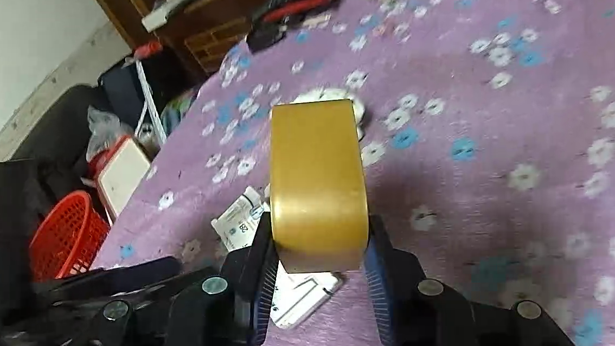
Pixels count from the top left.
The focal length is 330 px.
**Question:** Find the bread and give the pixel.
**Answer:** The camera can't see the bread from here.

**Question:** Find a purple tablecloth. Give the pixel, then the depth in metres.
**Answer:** (540, 141), 0.21 m

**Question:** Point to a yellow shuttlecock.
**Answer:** I can't tell, because I don't see any yellow shuttlecock.

